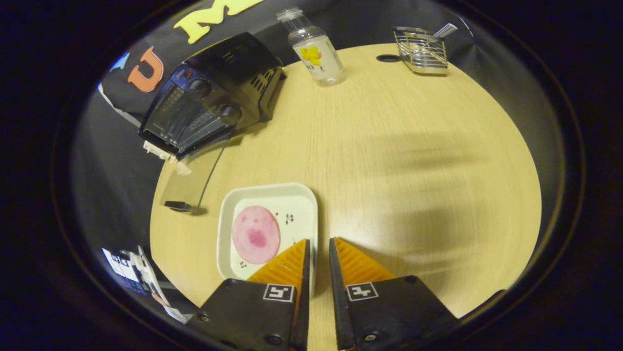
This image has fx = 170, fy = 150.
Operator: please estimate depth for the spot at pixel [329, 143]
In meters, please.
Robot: 0.191
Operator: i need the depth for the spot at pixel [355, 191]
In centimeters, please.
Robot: 15.2
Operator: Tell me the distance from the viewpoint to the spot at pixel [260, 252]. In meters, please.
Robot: 0.156
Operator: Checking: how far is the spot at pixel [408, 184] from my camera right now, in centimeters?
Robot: 13.2
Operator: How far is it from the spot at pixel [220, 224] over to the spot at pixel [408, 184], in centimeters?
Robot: 22.1
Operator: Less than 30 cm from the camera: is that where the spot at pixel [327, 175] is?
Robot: Yes.
